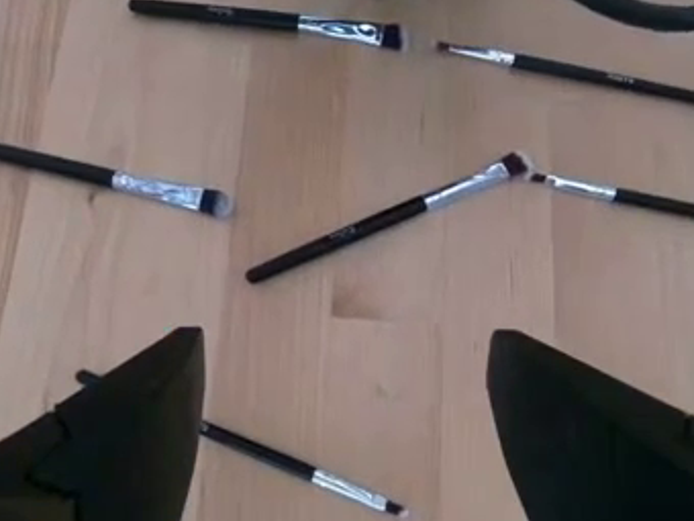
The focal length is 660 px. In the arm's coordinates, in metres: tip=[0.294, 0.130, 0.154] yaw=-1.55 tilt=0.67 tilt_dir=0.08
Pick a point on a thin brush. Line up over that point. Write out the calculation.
Thin brush: pixel (368, 33)
Spot straight below the gripper: (335, 416)
Error right in the picture ≈ 0.019 m
Error up in the picture ≈ 0.178 m
Picture right, in the arm's axes = (cos(yaw), sin(yaw)) = (cos(-1.55), sin(-1.55)) = (0.021, -1.000)
Picture up, in the arm's axes = (-sin(yaw), cos(yaw)) = (1.000, 0.021)
Move = error right × picture right + error up × picture up = 0.019 × (0.021, -1.000) + 0.178 × (1.000, 0.021) = (0.178, -0.015) m
Goal = tip + move = (0.294, 0.130) + (0.178, -0.015) = (0.472, 0.115) m
Distance to move = √(0.178² + (-0.015)²) = 0.179 m
Already lined up (within 0.02 m)? 0.179 ≥ 0.02, so no
